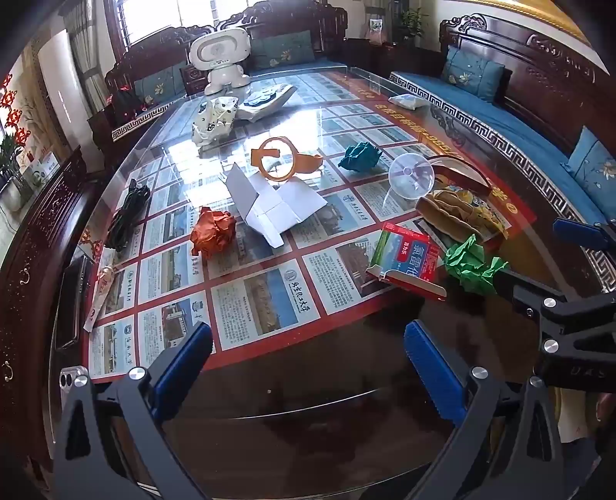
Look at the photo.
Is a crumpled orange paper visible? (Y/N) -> Y
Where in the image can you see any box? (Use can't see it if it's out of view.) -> (405, 264)
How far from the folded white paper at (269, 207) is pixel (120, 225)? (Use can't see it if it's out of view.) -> Looks like 236 mm.
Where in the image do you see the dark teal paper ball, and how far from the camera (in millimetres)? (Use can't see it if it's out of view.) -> (360, 155), 306 mm
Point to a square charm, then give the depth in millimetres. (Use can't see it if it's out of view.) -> can't see it
